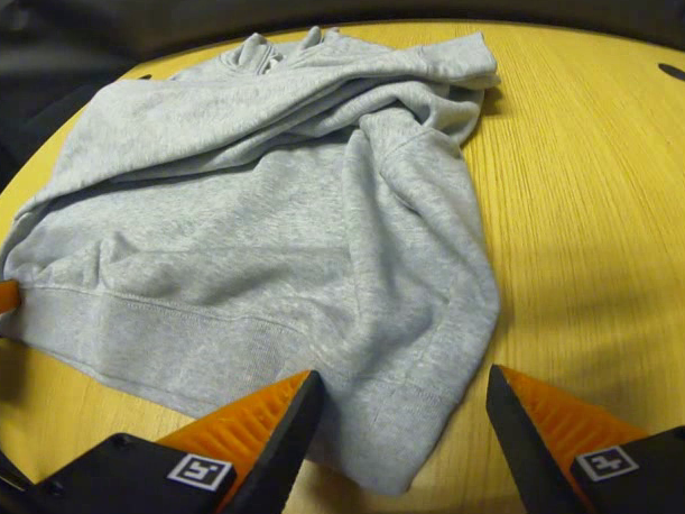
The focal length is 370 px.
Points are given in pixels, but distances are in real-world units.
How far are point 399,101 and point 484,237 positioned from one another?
0.382 ft

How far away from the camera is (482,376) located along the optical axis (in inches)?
5.80

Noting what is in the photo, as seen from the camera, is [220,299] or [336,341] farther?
[220,299]

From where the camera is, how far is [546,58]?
30.8 centimetres

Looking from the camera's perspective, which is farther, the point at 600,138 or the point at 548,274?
the point at 600,138

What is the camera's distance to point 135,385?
16.4cm

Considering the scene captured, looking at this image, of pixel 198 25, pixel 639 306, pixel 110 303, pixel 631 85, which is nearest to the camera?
pixel 639 306

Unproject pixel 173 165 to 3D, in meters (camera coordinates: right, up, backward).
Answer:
(-0.130, 0.074, -0.244)

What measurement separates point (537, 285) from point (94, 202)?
0.345 meters

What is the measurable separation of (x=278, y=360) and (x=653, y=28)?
2.304ft

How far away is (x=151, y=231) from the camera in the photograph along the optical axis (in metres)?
0.219

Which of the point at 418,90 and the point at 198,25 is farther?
the point at 198,25

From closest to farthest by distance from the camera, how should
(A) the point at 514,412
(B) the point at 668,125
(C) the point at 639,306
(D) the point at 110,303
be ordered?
(A) the point at 514,412, (C) the point at 639,306, (D) the point at 110,303, (B) the point at 668,125

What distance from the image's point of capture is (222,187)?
9.31 inches

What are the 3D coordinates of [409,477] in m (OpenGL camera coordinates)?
(0.024, -0.108, -0.125)

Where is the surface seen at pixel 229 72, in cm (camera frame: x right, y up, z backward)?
(-14.7, 24.6, -37.0)

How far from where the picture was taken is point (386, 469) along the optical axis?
4.98 inches

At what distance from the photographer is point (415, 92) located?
204 millimetres

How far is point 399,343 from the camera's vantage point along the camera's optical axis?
0.150 metres

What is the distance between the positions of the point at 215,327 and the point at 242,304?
0.78 inches

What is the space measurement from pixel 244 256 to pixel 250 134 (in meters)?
0.101

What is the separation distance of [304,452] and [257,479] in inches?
1.70

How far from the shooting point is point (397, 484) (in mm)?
124
